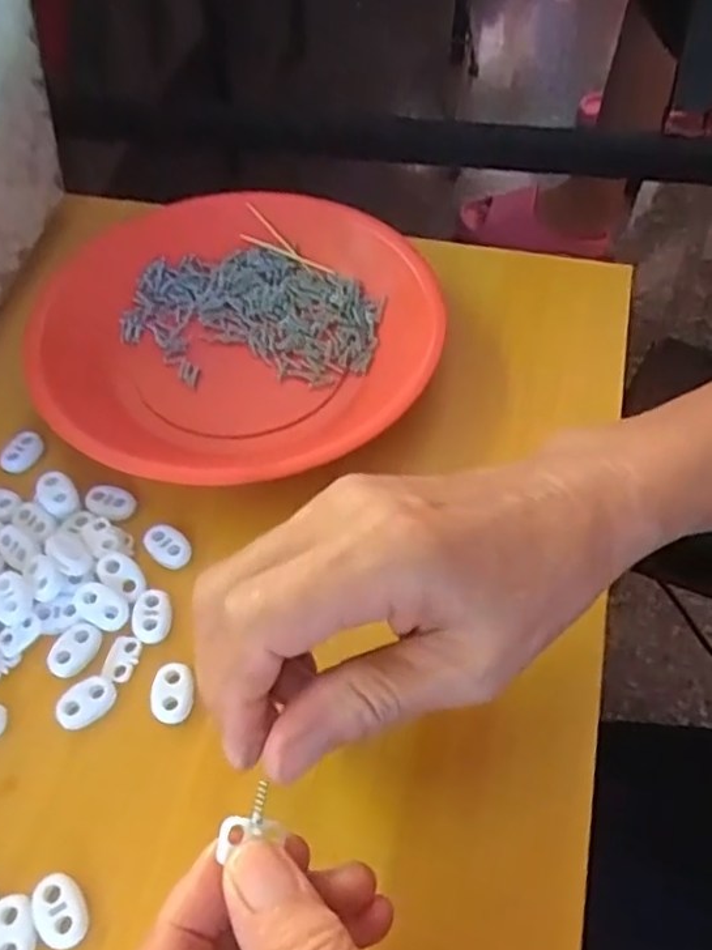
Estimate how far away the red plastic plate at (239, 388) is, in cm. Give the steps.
Edge pixels: (25, 338), (444, 338)
Actual size ≈ 20.6 cm
Size in pixels = 444 - 25 = 419 px
Focal length ≈ 750 px
Depth = focal length * actual size / size in pixels = 750 * 20.6 / 419 = 36.9 cm
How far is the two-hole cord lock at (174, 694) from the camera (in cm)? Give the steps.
Edge pixels: (172, 662), (172, 725)
Actual size ≈ 2.4 cm
Size in pixels = 725 - 662 = 63 px
Depth = focal length * actual size / size in pixels = 750 * 2.4 / 63 = 28.6 cm
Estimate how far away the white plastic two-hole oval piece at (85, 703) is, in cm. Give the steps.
Edge pixels: (57, 722), (113, 683)
Actual size ≈ 2.6 cm
Size in pixels = sqrt((113 - 57)^2 + (722 - 683)^2) = 68 px
Depth = focal length * actual size / size in pixels = 750 * 2.6 / 68 = 28.7 cm
